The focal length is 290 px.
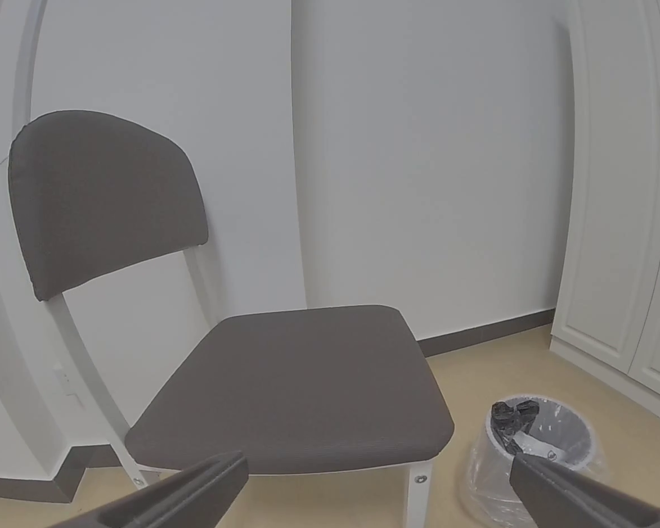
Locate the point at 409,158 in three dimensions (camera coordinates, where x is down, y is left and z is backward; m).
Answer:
(-0.370, -0.265, -0.970)

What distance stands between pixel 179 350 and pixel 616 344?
1.404m

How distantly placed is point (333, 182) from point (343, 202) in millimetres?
72

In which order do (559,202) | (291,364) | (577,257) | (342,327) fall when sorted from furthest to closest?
(559,202) > (577,257) > (342,327) > (291,364)

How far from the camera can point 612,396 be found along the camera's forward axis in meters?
0.685

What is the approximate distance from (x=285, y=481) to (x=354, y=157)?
97.2cm

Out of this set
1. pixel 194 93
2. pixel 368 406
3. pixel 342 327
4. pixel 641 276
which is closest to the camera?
pixel 368 406

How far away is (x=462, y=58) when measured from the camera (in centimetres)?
92.5

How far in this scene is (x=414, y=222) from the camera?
1.020 m

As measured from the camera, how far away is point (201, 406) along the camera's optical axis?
0.308 metres

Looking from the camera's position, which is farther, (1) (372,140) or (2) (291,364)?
(1) (372,140)

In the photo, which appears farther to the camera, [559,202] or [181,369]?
[559,202]

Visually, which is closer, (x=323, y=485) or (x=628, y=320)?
(x=323, y=485)

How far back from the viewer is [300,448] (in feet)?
0.791

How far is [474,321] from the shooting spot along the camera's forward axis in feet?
3.859

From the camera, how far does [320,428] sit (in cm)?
26.2

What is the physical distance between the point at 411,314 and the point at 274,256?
2.138 ft

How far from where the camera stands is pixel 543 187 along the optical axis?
111.7 cm

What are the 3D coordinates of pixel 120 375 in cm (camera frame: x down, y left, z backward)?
(25.1, 53.1, -61.8)

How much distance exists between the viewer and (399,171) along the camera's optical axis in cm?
97.1

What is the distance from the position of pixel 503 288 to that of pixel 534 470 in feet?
4.391

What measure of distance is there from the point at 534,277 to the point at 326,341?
126.2 centimetres

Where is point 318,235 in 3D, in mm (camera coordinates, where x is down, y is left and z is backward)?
(-94, 37, -958)
